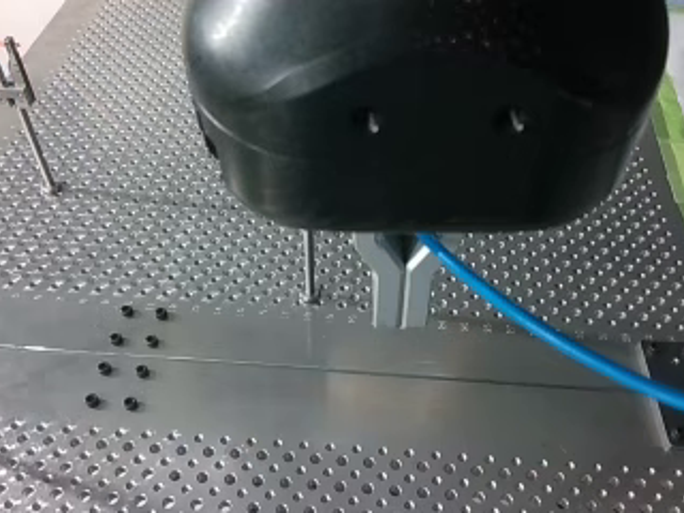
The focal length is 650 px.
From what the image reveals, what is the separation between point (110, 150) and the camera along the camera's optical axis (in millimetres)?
732

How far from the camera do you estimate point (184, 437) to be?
0.494 metres

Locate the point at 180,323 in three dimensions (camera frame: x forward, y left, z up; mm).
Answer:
(568, 141, -59)

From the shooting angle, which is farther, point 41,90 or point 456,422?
point 41,90

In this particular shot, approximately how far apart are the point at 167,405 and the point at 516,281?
0.331 m

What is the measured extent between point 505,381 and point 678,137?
1.423 ft

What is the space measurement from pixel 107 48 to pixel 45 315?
455 millimetres

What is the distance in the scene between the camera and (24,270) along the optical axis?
23.89 inches

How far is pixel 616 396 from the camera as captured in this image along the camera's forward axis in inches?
20.74

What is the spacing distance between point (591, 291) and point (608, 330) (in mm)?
45

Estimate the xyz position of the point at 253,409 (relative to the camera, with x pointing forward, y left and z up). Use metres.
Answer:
(0.511, 0.070, -0.121)

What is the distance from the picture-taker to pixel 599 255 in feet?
2.090

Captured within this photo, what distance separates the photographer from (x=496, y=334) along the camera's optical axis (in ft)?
1.859

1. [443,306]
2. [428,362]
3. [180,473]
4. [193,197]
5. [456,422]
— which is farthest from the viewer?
[193,197]

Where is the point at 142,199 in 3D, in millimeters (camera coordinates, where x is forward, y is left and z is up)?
(678, 207, 59)

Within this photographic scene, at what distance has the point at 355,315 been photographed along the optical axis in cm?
57.8

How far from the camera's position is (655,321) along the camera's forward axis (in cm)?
58.0

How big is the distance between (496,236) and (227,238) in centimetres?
26.9

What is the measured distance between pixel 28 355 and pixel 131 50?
0.491 metres

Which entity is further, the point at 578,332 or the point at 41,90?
the point at 41,90

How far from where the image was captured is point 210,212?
66.6cm

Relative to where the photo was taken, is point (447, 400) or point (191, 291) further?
point (191, 291)

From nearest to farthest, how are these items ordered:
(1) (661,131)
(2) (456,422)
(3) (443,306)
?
(2) (456,422) < (3) (443,306) < (1) (661,131)
